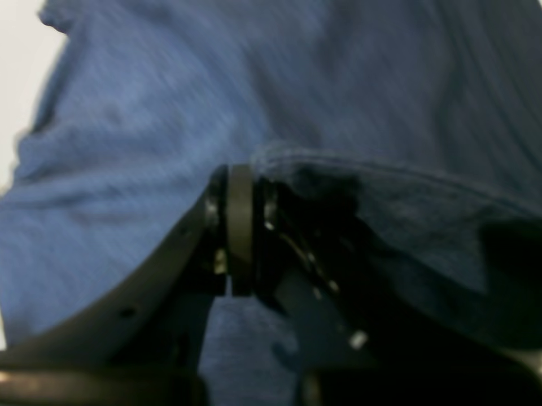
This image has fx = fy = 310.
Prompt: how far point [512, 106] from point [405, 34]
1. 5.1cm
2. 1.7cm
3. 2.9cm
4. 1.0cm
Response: 1

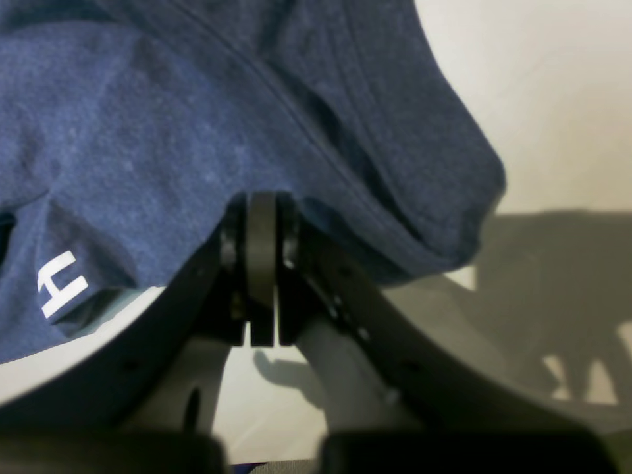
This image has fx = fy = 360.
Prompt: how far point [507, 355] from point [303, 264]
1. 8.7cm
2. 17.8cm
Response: 1

